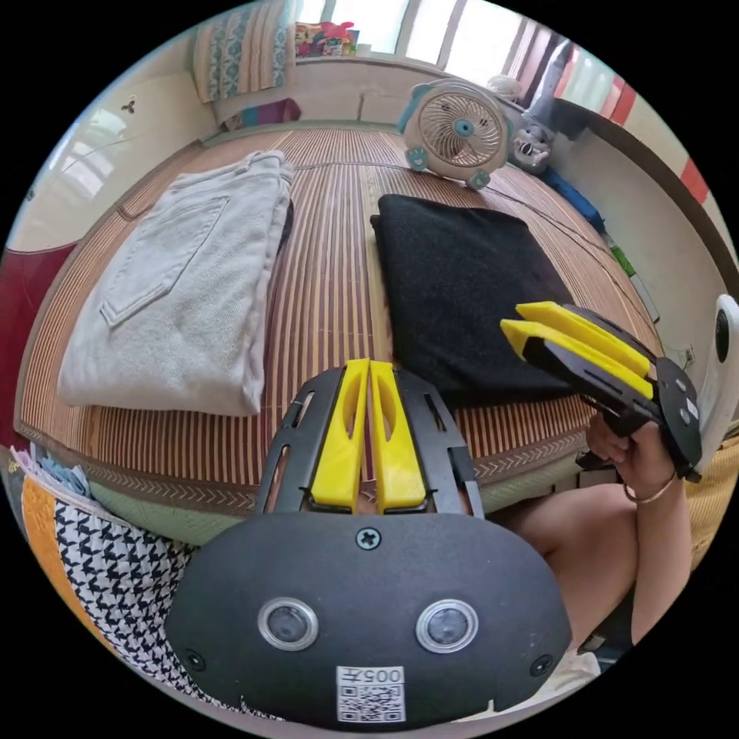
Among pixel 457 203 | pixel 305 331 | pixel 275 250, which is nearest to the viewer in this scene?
pixel 275 250

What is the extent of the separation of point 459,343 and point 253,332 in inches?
9.18

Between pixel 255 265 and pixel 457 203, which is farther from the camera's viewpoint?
pixel 457 203

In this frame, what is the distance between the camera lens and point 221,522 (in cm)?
18.6

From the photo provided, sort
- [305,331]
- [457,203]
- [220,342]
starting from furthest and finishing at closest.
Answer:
1. [457,203]
2. [305,331]
3. [220,342]

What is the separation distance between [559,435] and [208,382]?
44.8 centimetres

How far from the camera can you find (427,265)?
0.29 m

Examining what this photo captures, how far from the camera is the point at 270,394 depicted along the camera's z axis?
22.3cm

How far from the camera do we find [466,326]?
0.28 meters

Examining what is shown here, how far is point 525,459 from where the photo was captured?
0.25 metres

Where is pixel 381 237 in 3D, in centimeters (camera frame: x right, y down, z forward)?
(1.3, -20.9, 29.1)

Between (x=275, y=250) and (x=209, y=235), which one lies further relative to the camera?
(x=275, y=250)

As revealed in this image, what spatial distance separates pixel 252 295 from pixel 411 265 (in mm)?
224

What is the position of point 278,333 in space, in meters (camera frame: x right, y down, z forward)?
(-0.113, -0.051, 0.244)

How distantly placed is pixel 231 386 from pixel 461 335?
26.1 cm

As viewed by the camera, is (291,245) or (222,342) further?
(291,245)

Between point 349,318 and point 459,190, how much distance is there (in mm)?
577

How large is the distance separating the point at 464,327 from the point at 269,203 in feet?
0.91

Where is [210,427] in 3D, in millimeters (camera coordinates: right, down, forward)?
(-195, 62, 213)

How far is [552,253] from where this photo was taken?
0.42 metres

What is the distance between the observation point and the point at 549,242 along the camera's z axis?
1.461 ft

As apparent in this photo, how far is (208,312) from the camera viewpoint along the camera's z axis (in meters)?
0.13

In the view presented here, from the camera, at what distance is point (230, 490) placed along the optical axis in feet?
0.64
